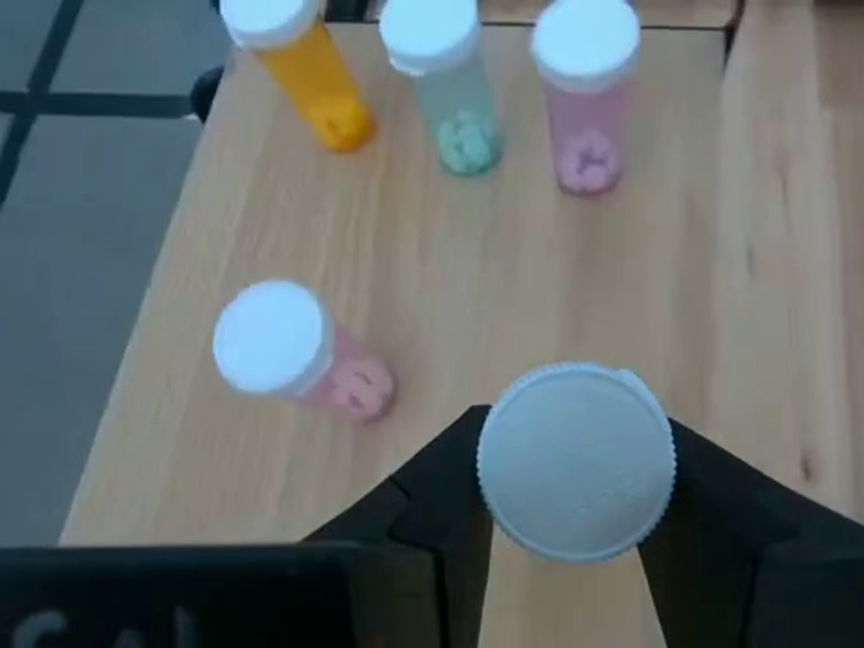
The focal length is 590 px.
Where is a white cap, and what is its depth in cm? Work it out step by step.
Position in the image: (575, 449)
Edge pixels: (477, 462), (674, 462)
Size in pixels = 674 - 477 = 197 px
True size: about 2.7 cm
Depth = focal length * true size / size in pixels = 590 * 2.7 / 197 = 8.1 cm
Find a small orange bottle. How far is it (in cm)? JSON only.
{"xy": [274, 27], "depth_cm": 15.7}
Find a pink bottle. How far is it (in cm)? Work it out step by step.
Position in the image: (287, 353)
Edge pixels: (294, 399), (319, 301)
Size in pixels = sqrt((319 - 294)^2 + (399 - 301)^2) = 101 px
True size: about 2.3 cm
Depth = focal length * true size / size in pixels = 590 * 2.3 / 101 = 13.4 cm
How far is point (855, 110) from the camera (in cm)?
35.4
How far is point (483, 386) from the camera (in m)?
0.18
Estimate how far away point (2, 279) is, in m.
1.42
